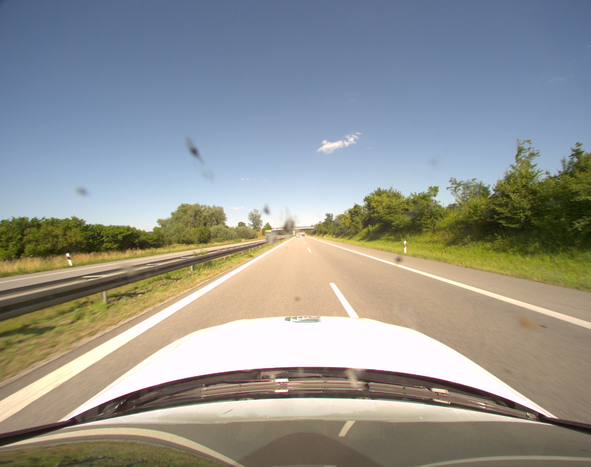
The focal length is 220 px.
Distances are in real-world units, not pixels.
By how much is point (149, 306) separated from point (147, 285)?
7.02 feet

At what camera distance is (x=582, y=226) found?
9.06 meters

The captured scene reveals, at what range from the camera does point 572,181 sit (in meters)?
9.98

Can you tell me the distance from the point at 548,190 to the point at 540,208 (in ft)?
3.37

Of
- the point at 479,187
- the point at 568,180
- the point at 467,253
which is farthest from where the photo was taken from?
the point at 479,187

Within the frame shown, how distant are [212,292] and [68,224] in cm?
3226

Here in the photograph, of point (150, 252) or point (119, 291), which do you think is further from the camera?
point (150, 252)

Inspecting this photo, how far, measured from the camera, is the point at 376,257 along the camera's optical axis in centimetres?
1357

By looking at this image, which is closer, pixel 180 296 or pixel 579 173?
pixel 180 296

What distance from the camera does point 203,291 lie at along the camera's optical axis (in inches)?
234

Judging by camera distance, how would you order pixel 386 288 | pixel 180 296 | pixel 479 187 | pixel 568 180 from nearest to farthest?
pixel 180 296, pixel 386 288, pixel 568 180, pixel 479 187

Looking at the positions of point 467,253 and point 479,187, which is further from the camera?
point 479,187

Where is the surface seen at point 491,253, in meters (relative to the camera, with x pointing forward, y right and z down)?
(12.16, 10.52, 1.14)

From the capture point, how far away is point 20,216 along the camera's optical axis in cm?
2117

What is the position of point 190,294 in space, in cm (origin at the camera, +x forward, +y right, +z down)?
(561, -278, 156)

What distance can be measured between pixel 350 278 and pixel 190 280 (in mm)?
5269

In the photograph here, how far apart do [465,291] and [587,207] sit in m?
9.15

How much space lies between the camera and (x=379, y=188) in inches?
1628

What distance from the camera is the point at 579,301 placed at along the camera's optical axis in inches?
184

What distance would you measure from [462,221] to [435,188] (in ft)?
44.1

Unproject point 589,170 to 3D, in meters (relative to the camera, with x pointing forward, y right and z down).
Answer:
(9.29, 12.16, -2.55)

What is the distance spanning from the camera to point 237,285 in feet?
21.9

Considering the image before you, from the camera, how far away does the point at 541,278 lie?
6.87 metres
